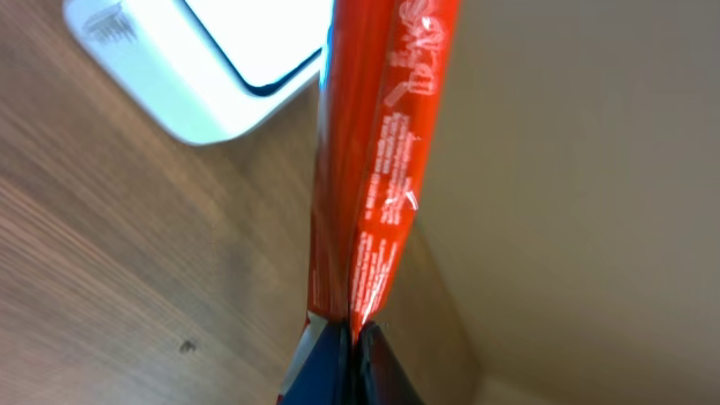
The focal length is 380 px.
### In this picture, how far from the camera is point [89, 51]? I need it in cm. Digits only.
18.8

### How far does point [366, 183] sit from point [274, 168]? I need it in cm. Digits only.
22.6

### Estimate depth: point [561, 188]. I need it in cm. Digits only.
32.2

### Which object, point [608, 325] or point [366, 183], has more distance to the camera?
point [608, 325]

